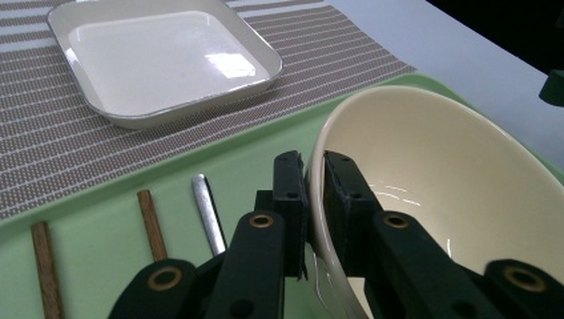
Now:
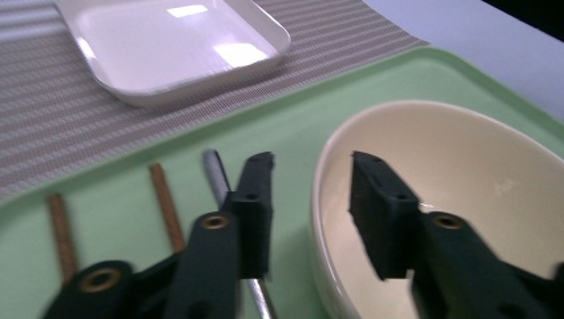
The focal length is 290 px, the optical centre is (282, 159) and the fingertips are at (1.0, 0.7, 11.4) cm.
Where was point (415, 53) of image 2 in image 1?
[403, 79]
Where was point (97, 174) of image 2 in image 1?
[86, 201]
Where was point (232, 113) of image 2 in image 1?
[223, 138]
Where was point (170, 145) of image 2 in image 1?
[160, 170]
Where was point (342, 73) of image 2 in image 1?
[332, 98]
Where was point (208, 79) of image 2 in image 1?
[199, 101]
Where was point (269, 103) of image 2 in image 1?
[260, 127]
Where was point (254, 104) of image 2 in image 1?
[245, 129]
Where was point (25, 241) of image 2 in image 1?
[7, 271]
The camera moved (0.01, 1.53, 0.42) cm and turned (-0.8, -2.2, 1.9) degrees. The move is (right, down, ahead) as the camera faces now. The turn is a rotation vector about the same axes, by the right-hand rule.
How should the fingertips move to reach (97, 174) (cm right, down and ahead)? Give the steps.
In image 1: (86, 201)
Lens distortion: small
Without the rotation = (86, 201) rotated by (0.8, 2.2, -1.9) degrees = (104, 202)
Shift in y = 202 - 174 = 28 px
Pixels from centre = 202 - 159 = 43 px
Depth = (focal length * move down - pixels from centre * move ahead) / shift = (290 * 1.53 - 43 * 0.42) / 28 = (443.7 - 18.06) / 28 = 425.64 / 28 = 15.2 cm
Right of the camera = (x - centre x) * depth / focal length = (97 - 282) * 15.2 / 290 = -9.7 cm
Down from the camera = (y - centre y) * depth / focal length = (174 - 159) * 15.2 / 290 = 0.8 cm
Offset = (right, down, depth) - fingertips = (-9.7, 0.8, 15.2) - (1.0, 0.7, 11.4) = (-10.7, 0.1, 3.8) cm
Between the fingers? no
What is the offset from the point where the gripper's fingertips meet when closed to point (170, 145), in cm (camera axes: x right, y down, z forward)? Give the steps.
In image 1: (160, 170)
Lens distortion: small
Without the rotation = (160, 170) rotated by (0.8, 2.2, -1.9) degrees = (173, 170)
Shift in y = 170 - 145 = 25 px
Pixels from centre = 170 - 159 = 11 px
Depth = (focal length * move down - pixels from centre * move ahead) / shift = (290 * 1.53 - 11 * 0.42) / 25 = (443.7 - 4.62) / 25 = 439.08 / 25 = 17.6 cm
Right of the camera = (x - centre x) * depth / focal length = (170 - 282) * 17.6 / 290 = -6.8 cm
Down from the camera = (y - centre y) * depth / focal length = (145 - 159) * 17.6 / 290 = -0.8 cm
Offset = (right, down, depth) - fingertips = (-6.8, -0.8, 17.6) - (1.0, 0.7, 11.4) = (-7.8, -1.5, 6.2) cm
Between the fingers? no
